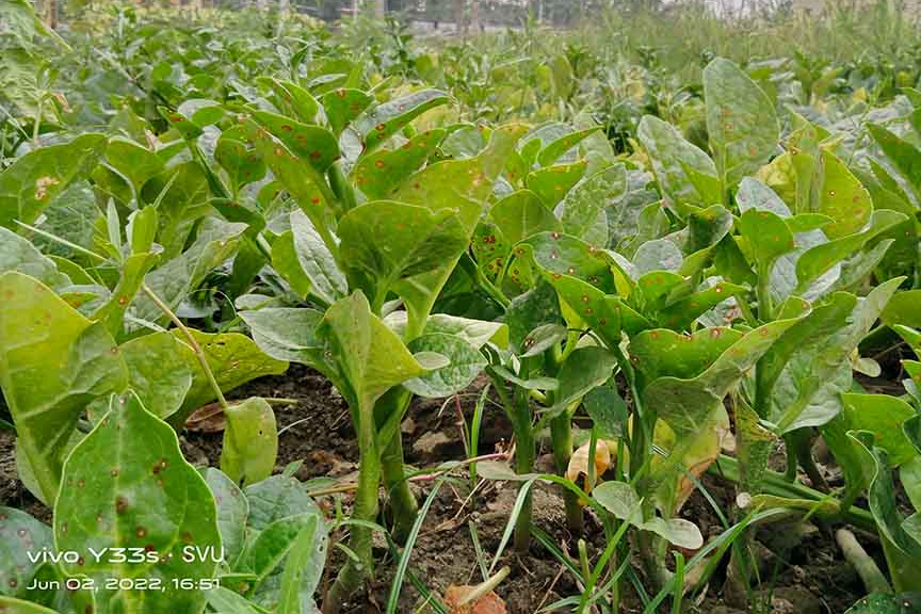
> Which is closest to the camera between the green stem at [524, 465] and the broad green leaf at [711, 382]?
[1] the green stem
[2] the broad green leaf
[2] the broad green leaf
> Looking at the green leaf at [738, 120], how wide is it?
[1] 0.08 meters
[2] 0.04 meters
[1] 0.08 meters
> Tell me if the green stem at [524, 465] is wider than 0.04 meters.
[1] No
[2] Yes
[1] No
